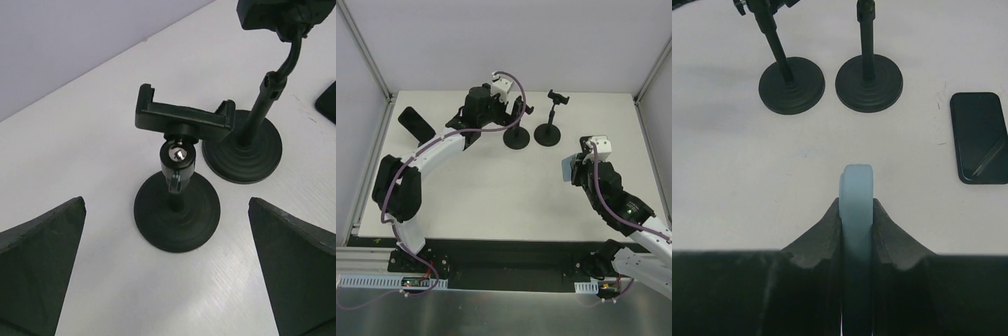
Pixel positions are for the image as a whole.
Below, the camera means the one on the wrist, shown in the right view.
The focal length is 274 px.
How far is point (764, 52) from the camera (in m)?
0.507
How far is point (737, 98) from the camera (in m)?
0.469
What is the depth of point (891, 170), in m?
0.401
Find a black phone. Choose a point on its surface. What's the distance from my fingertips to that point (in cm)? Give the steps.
Where the fingertips would meet: at (857, 203), depth ≈ 14.9 cm
Black phone: at (981, 136), depth ≈ 40.3 cm
Ahead = object depth - fingertip depth = 40.3 - 14.9 = 25.4 cm
Right of the fingertips ≈ 18.2 cm
Down from the fingertips ≈ -6.9 cm
Total distance = sqrt(ahead^2 + right^2 + down^2) = sqrt(25.4^2 + 18.2^2 + (-6.9)^2) = 32.0 cm
